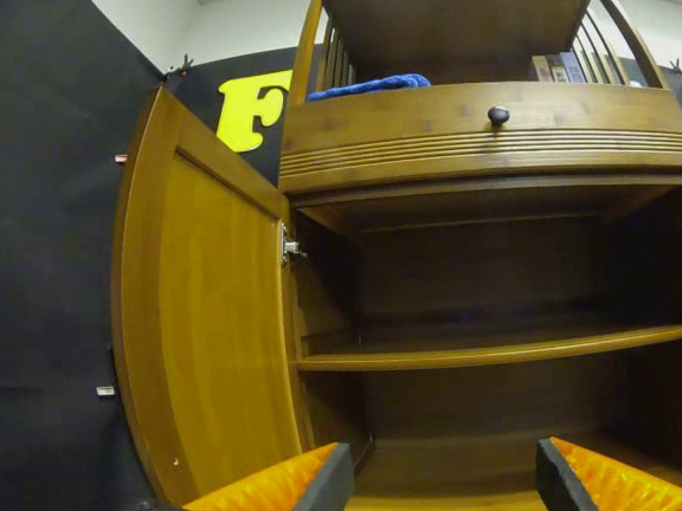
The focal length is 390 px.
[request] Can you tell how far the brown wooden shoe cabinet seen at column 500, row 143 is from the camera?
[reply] approx. 40.2 centimeters
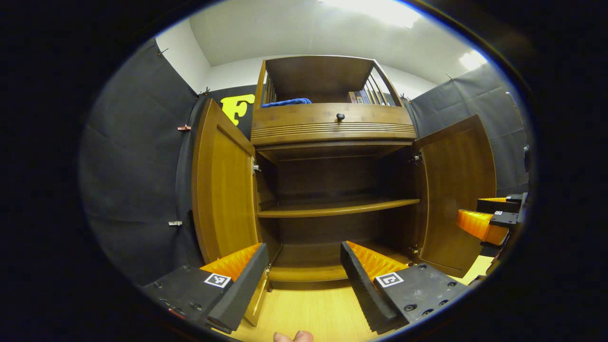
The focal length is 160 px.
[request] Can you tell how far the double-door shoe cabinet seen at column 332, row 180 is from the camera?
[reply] approx. 77.2 centimeters
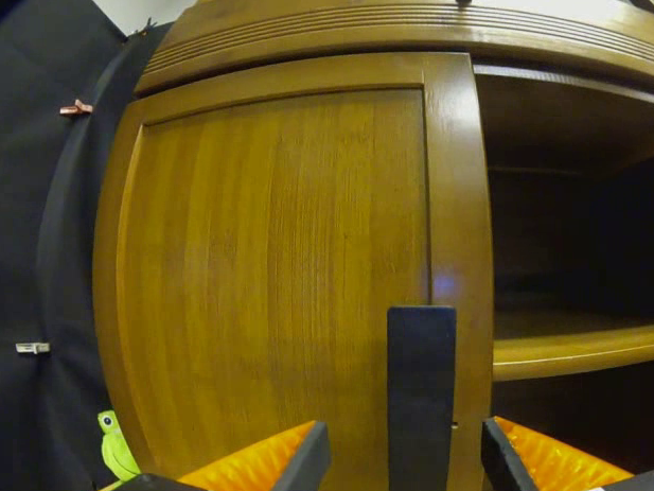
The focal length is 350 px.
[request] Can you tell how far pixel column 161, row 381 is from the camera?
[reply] approx. 20.5 centimeters
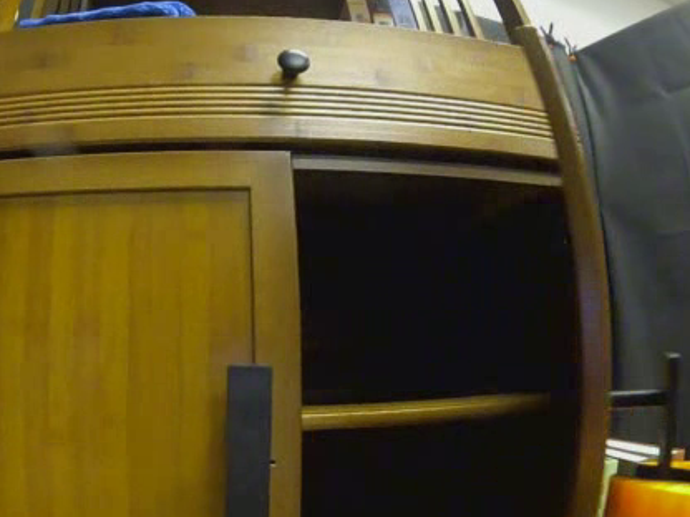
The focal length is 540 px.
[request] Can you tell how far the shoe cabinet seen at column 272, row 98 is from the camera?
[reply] approx. 41.0 centimeters
